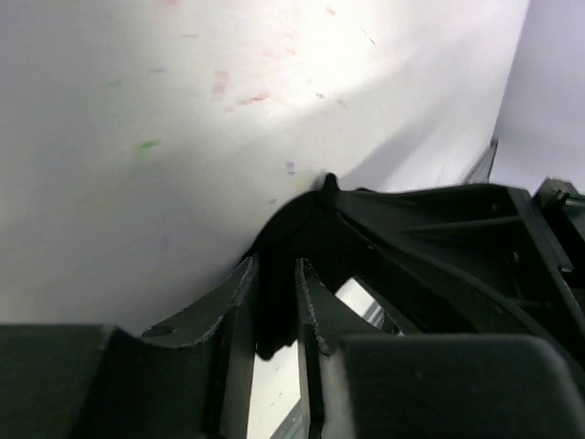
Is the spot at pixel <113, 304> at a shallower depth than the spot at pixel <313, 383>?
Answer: no
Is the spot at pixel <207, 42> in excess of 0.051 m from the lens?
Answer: yes
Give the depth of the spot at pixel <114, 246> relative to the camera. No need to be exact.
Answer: 0.10 m
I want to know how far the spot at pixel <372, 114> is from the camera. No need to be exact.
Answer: 0.20 m
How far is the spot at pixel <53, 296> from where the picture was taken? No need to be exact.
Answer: 0.09 m
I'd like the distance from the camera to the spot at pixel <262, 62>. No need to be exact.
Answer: 0.12 m
